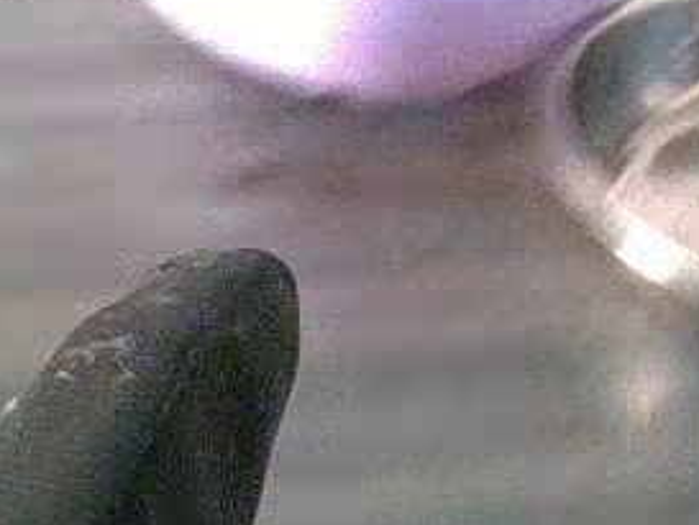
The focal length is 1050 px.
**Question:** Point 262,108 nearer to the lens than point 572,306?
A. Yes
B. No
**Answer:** B. No

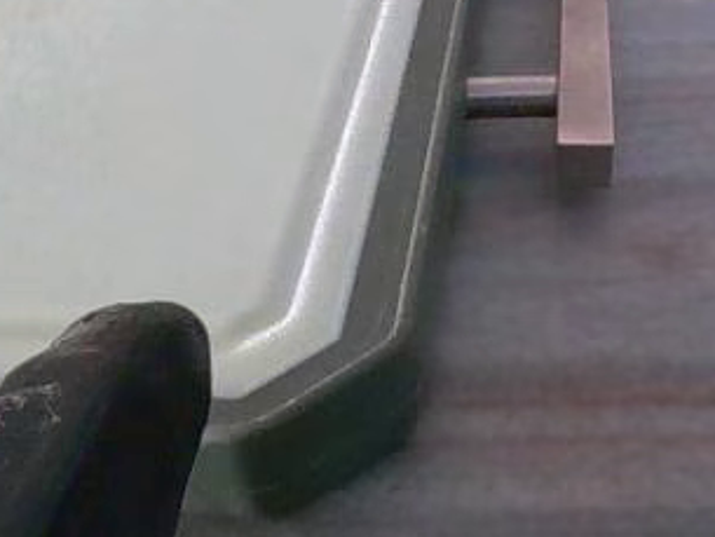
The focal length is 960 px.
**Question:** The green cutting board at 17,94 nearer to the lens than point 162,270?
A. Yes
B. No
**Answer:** B. No

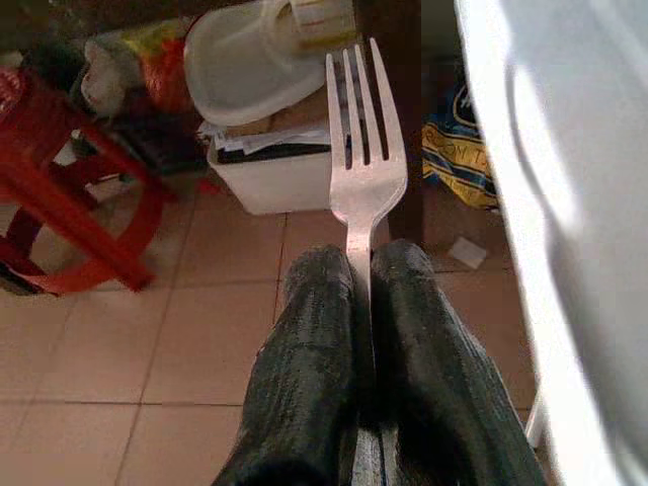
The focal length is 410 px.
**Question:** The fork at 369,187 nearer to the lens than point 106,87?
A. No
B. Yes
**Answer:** B. Yes

